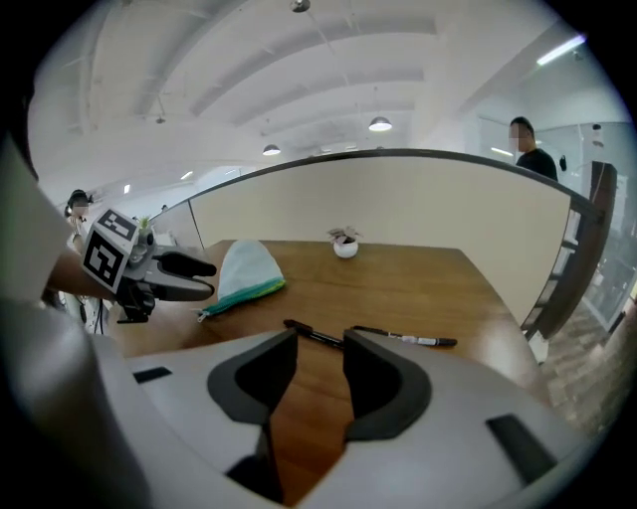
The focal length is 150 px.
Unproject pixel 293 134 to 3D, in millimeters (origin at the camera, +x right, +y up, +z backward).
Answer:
(-854, 3804, -4001)

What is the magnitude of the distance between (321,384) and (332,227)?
1.382ft

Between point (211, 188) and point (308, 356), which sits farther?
point (211, 188)

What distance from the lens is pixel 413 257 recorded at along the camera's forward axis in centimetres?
34.9

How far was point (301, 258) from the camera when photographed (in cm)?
41.3

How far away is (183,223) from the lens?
2.714ft

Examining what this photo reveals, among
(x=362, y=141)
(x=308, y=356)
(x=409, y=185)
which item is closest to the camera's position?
(x=308, y=356)

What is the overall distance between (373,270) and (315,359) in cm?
22.3

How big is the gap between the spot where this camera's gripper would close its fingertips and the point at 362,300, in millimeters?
161

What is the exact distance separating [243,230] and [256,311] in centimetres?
50.7

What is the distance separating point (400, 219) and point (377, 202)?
0.083 m

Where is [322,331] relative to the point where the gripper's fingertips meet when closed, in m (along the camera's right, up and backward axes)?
(0.011, -0.057, -0.090)

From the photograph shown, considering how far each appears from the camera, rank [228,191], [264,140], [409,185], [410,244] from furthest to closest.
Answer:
[264,140]
[228,191]
[410,244]
[409,185]

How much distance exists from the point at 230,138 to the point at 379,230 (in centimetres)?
568.9

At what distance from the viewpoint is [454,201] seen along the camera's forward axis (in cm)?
32.0

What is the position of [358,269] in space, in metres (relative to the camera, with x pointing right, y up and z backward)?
(0.088, -0.037, -0.331)

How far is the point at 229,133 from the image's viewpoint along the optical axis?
11.670ft

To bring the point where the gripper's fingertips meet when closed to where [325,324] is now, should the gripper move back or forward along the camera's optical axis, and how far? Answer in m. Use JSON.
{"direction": "forward", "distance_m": 0.101}

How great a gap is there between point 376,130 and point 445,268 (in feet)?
14.671

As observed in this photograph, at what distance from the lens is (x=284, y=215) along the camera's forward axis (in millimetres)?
529

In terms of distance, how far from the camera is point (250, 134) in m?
3.972

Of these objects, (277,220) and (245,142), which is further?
(245,142)

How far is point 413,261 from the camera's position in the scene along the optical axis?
332mm

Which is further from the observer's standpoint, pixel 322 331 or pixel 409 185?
pixel 409 185

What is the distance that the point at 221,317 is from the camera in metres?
0.229

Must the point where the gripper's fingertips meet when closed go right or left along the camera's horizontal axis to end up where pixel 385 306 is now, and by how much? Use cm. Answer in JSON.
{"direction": "right", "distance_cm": 11.3}

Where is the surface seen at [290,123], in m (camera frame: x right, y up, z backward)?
(-0.919, 4.021, -3.722)
